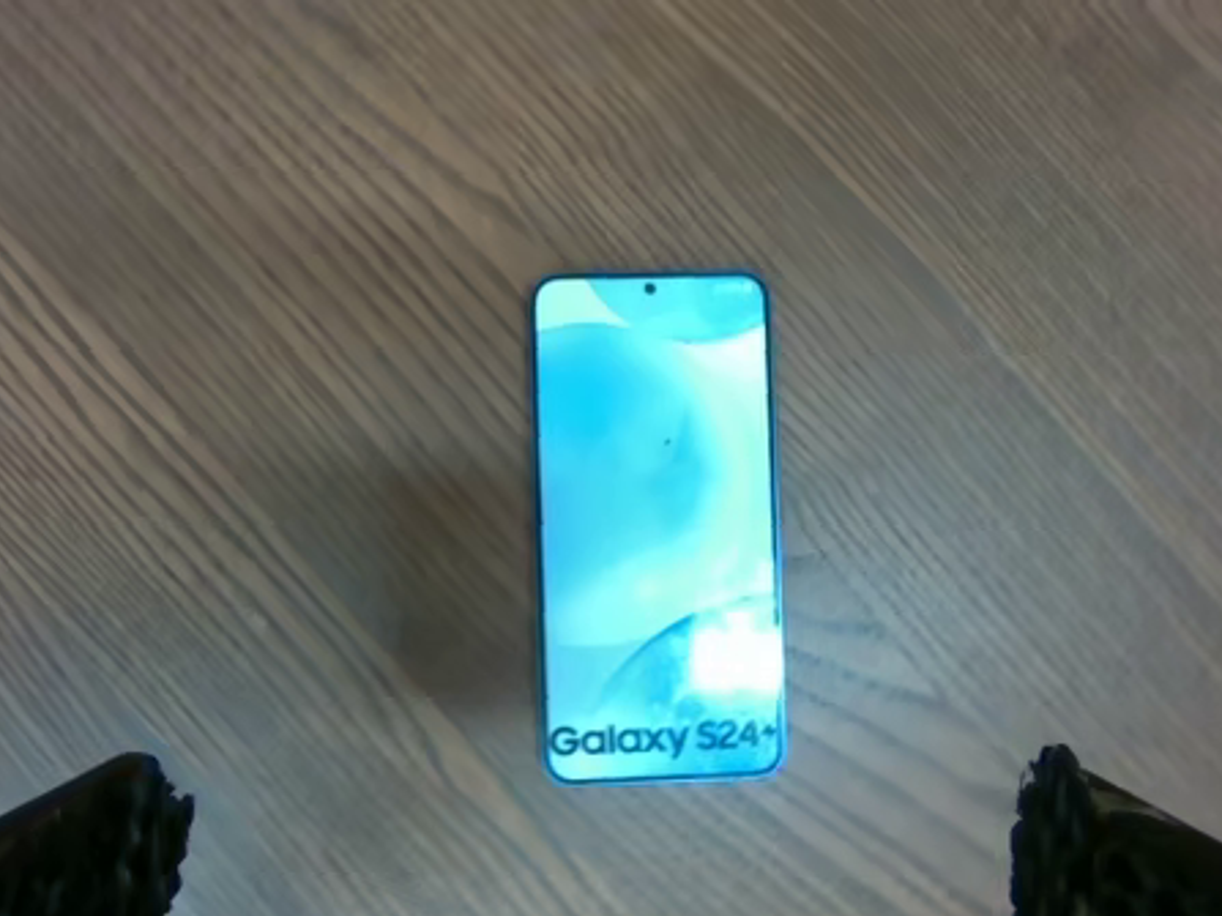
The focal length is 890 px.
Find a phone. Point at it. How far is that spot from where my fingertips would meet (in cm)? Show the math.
Where the fingertips would meet: pixel (600, 807), depth ≈ 9.5 cm
Phone: pixel (660, 526), depth ≈ 27.7 cm
Ahead = object depth - fingertip depth = 27.7 - 9.5 = 18.2 cm
Right of the fingertips ≈ 1.7 cm
Down from the fingertips ≈ -2.4 cm
Straight-line distance = √(ahead² + right² + down²) = √(18.2² + 1.7² + (-2.4)²) = 18.4 cm
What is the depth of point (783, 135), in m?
0.292
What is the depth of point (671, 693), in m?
0.276
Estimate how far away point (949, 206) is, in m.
0.295
